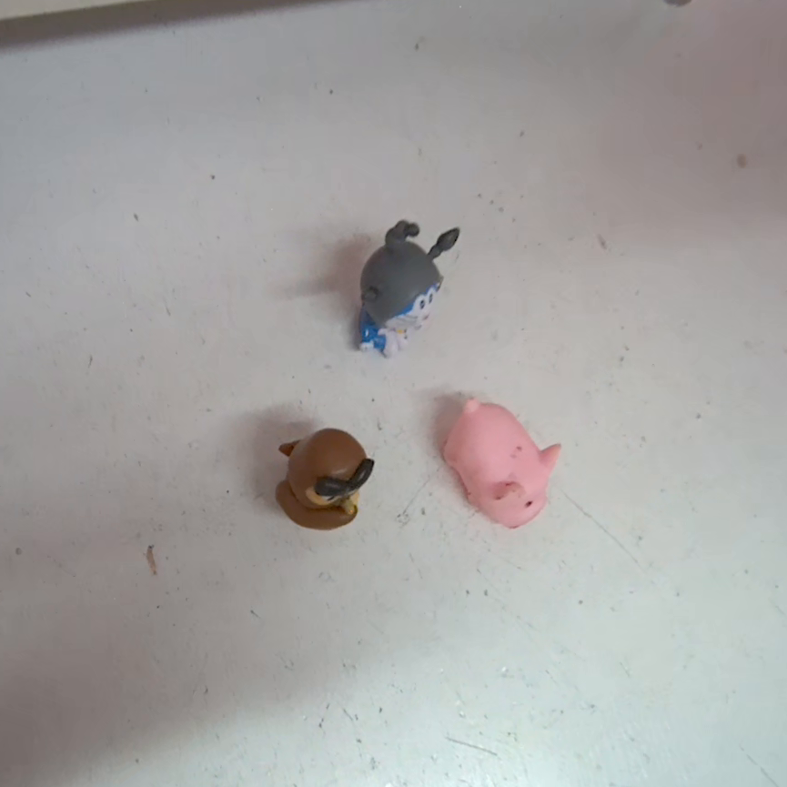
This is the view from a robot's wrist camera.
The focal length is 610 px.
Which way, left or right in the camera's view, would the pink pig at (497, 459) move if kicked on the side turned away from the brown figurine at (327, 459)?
left

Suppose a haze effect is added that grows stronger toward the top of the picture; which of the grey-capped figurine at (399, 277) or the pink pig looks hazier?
the grey-capped figurine

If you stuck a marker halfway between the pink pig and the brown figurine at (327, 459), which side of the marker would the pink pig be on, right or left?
right

